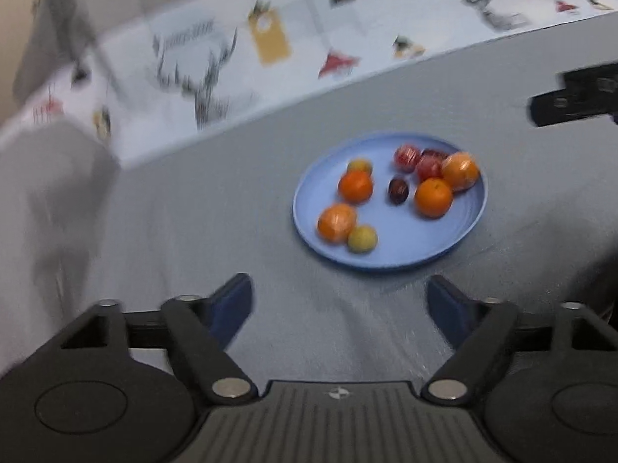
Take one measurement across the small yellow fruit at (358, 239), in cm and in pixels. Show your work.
Physical size ≈ 2.8 cm
Endpoints: (347, 239), (377, 239)
Size in pixels = 377 - 347 = 30 px
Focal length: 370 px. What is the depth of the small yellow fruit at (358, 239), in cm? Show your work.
Distance from the camera = focal length · physical size / size in pixels = 370 · 2.8 / 30 = 34.5 cm
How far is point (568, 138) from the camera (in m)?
0.403
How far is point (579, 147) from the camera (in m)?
0.385
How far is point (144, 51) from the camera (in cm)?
61.4
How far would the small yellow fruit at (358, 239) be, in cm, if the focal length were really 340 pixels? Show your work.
Distance from the camera = focal length · physical size / size in pixels = 340 · 2.8 / 30 = 31.7 cm
